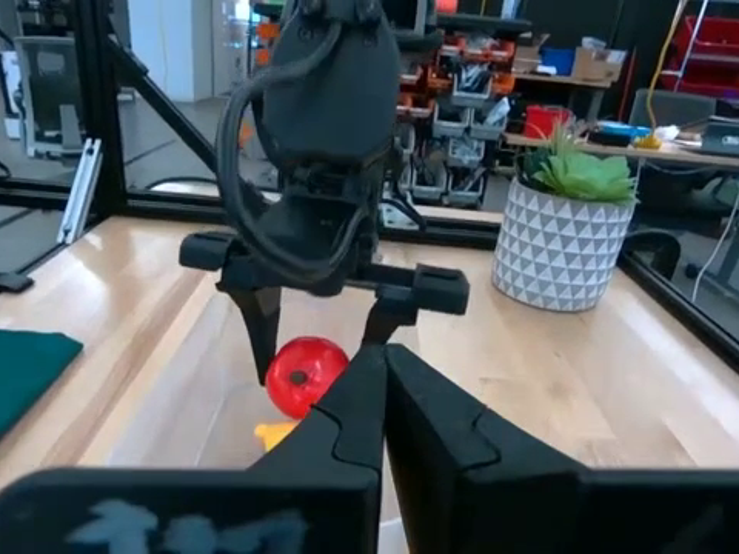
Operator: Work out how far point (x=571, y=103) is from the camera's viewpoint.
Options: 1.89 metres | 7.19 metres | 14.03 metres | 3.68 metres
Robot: 3.68 metres
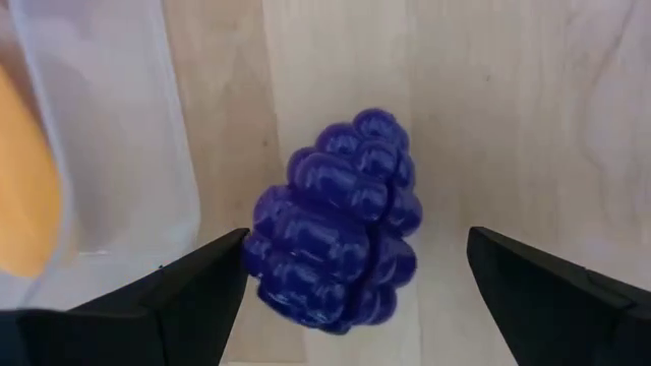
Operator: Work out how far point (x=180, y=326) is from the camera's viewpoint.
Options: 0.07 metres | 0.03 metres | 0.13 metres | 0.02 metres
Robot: 0.07 metres
